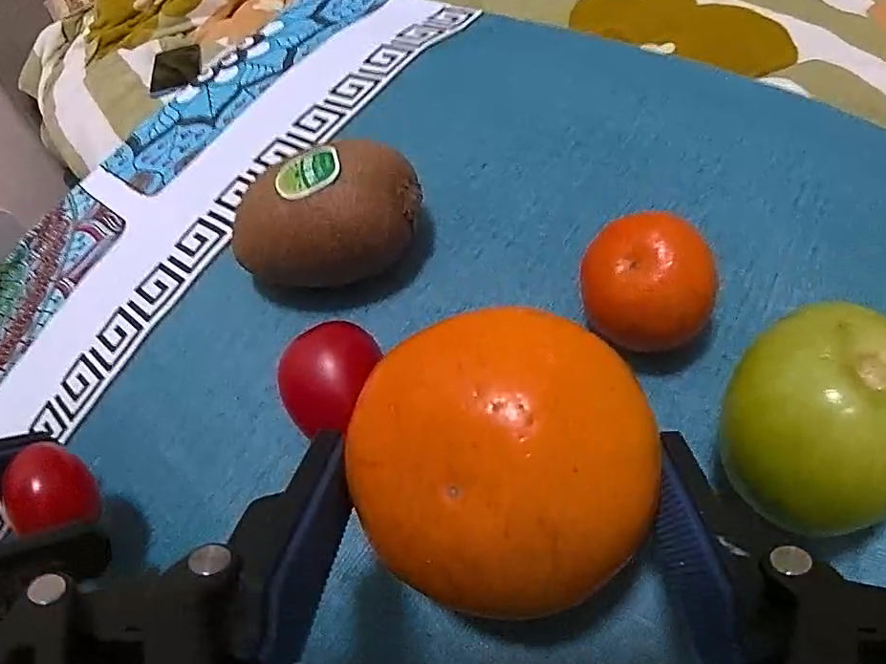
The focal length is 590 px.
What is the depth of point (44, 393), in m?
0.182
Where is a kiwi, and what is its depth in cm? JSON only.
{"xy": [328, 226], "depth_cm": 16.2}
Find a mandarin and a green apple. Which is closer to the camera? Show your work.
Mandarin: pixel (648, 279), depth ≈ 13.9 cm
Green apple: pixel (834, 417), depth ≈ 9.5 cm
Comparison: 9.5 < 13.9
Closer: green apple
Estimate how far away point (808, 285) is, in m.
0.162
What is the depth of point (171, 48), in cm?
74.1
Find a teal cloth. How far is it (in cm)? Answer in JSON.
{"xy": [591, 121], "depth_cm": 21.8}
